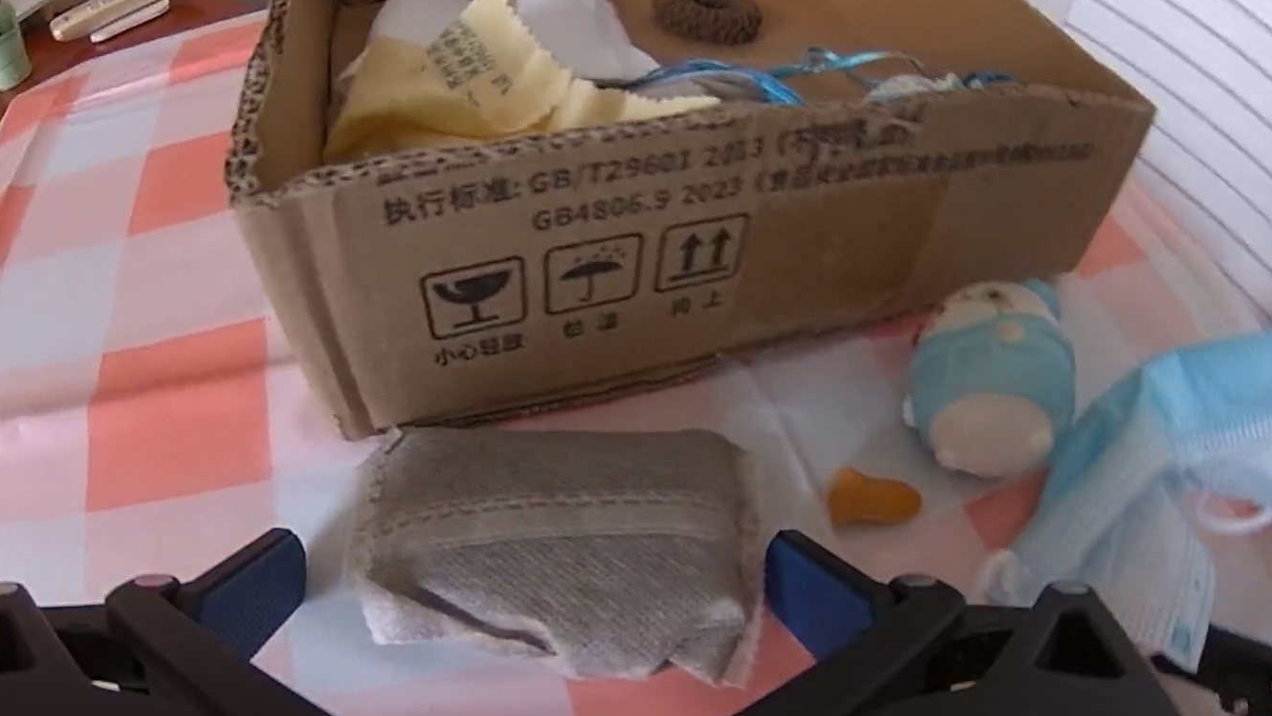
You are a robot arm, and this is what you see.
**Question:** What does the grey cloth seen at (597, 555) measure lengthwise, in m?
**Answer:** approximately 0.078 m

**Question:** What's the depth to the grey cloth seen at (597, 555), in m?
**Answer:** approximately 0.127 m

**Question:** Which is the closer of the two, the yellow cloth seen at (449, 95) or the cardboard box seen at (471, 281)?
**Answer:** the cardboard box

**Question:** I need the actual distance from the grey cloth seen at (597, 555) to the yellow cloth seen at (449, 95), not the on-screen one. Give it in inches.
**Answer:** approximately 5.1 in

